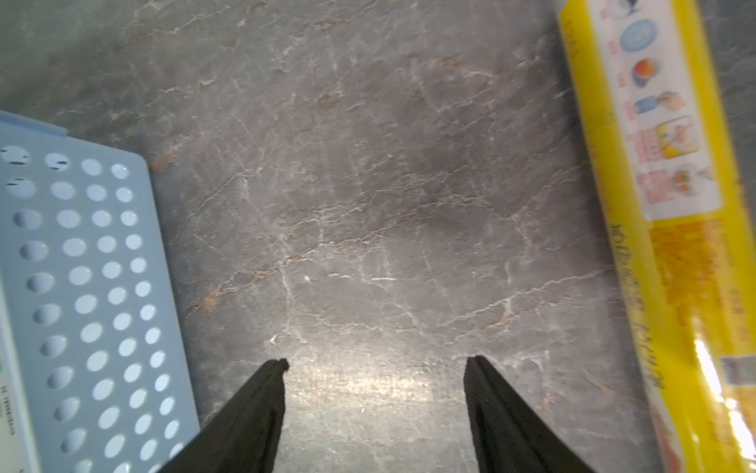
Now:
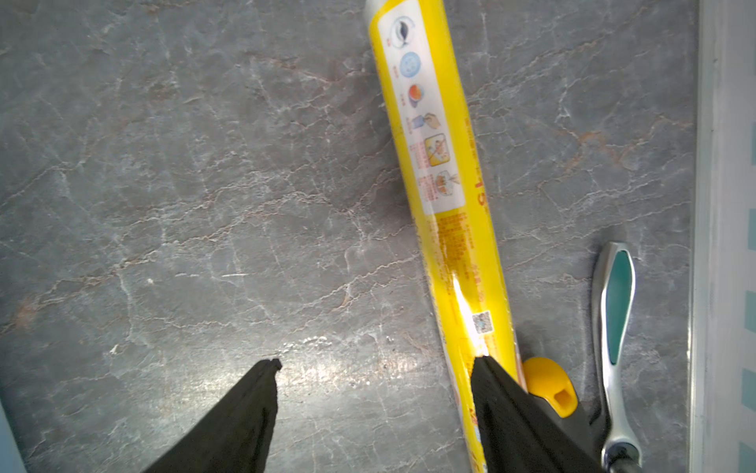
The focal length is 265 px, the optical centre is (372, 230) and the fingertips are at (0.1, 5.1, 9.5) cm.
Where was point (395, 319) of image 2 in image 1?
[566, 346]
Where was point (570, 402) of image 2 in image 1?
out of view
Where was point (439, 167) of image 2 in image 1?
[679, 159]
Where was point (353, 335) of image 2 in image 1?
[511, 358]
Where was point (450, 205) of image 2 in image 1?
[695, 209]
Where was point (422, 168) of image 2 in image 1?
[647, 162]
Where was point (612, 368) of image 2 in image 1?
out of view
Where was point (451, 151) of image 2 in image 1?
[702, 138]
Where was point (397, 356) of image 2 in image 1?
[567, 392]
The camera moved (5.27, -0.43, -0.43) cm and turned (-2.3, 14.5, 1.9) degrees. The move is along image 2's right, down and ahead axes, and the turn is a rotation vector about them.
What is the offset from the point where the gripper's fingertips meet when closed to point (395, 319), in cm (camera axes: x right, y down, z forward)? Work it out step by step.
In image 1: (566, 346)
Lens distortion: small
Without the rotation = (566, 346) rotated by (2.3, -14.5, -1.9) degrees = (478, 315)
Disparity in x = 478 - 395 = 83 px
Pixels from centre = 478 - 372 = 106 px
Depth = (focal length * move right - pixels from centre * move ahead) / disparity = (265 * 5.27 - 106 * (-0.43)) / 83 = (1396.55 - (-45.58)) / 83 = 1442.13 / 83 = 17.4 cm
Right of the camera ~ 1.5 cm
Down from the camera ~ 5.5 cm
Offset = (right, down, depth) - fingertips = (1.5, 5.5, 17.4) - (0.1, 5.1, 9.5) = (1.4, 0.4, 7.9) cm
Would closing now pinch that exact spot? no
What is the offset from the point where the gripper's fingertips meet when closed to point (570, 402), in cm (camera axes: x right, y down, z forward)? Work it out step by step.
In image 1: out of view, so can't triangulate
Depth ~ 14.9 cm
Right of the camera ~ 11.2 cm
Down from the camera ~ 9.1 cm
Offset = (right, down, depth) - fingertips = (11.2, 9.1, 14.9) - (0.1, 5.1, 9.5) = (11.1, 4.0, 5.4) cm
Would closing now pinch that exact spot? no
